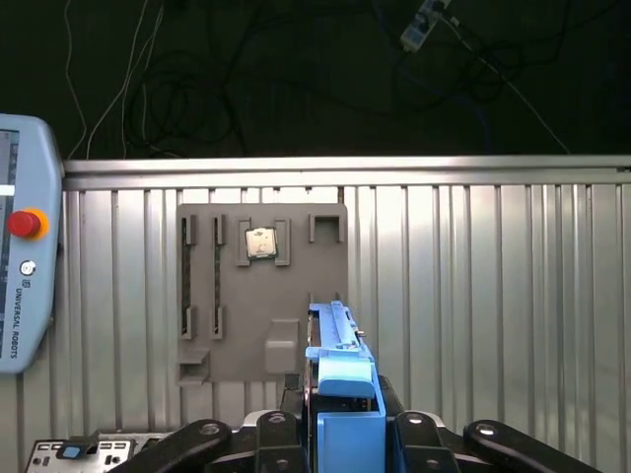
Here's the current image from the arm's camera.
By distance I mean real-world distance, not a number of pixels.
Q: How distant is the spot at x=99, y=409 from the spot at x=612, y=15? Tell me briefly.
A: My estimate is 1.865 m.
Q: Is the spot at x=76, y=447 in front of the spot at x=582, y=194, as seen from the camera? Answer yes or no.
A: yes
Q: Between the spot at x=76, y=447 and the spot at x=299, y=295, what's the distance? Tell me briefly.
A: Roughly 0.262 m.
Q: distance camera the spot at x=99, y=409
Tell me briefly.
A: Somewhere near 0.478 m.
Q: Determine whether the spot at x=612, y=15 or the spot at x=299, y=295 is closer to the camera. Tell me briefly.
A: The spot at x=299, y=295 is in front.
Q: Estimate the camera's range to the spot at x=542, y=122. Tell me briefly.
A: Around 1.354 m.
